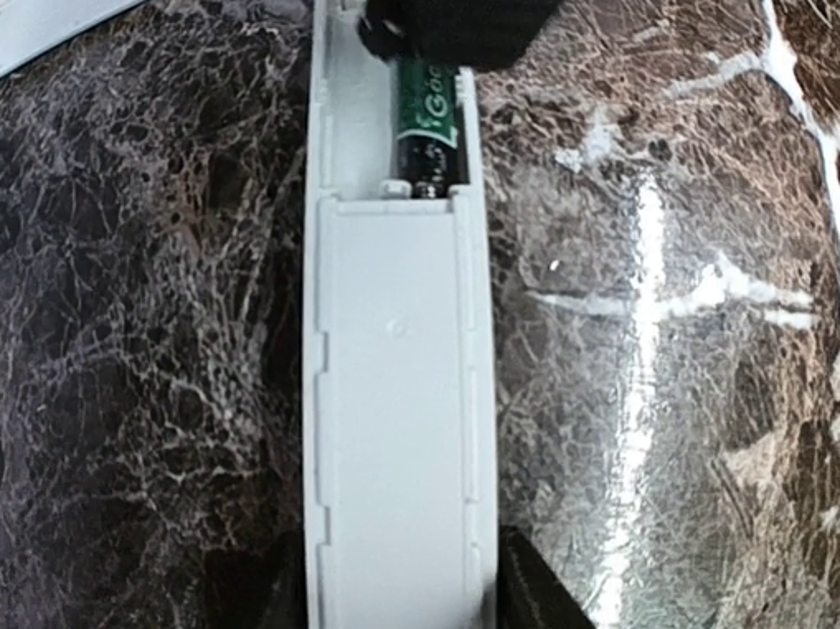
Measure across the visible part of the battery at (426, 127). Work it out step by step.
Physical span ≈ 1.0 cm
Edge pixels: (396, 127), (457, 127)
Span in the image = 457 - 396 = 61 px
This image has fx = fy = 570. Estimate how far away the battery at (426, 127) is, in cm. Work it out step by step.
Depth = focal length · physical span / span in the image = 570 · 1.0 / 61 = 9.3 cm
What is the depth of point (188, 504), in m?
0.099
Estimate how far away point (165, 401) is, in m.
0.104
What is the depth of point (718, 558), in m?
0.094
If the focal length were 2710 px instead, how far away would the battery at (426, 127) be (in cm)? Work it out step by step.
Depth = focal length · physical span / span in the image = 2710 · 1.0 / 61 = 44.4 cm
